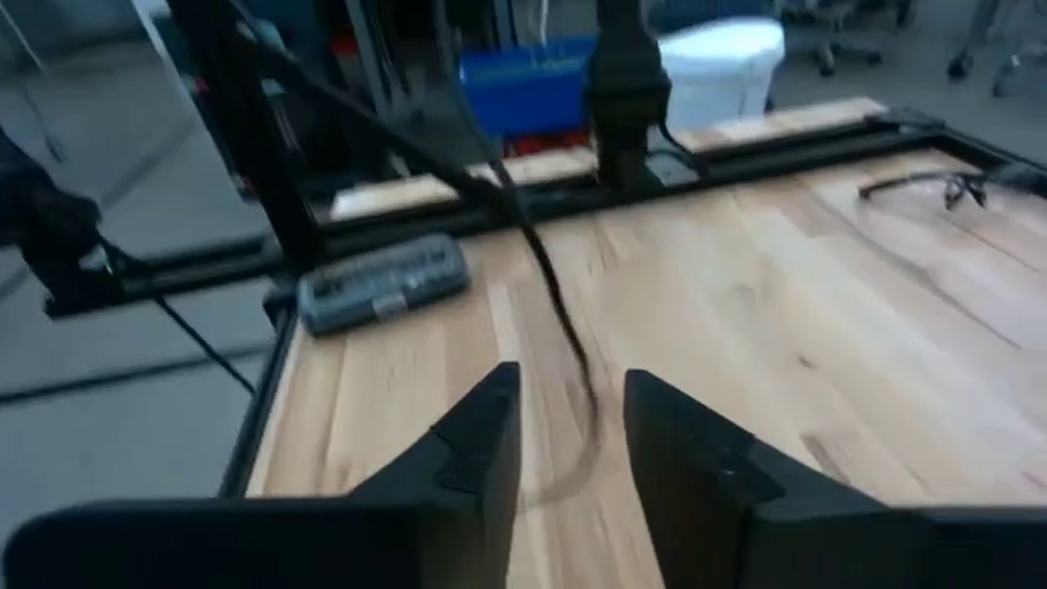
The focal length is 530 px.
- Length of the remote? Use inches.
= 6.0
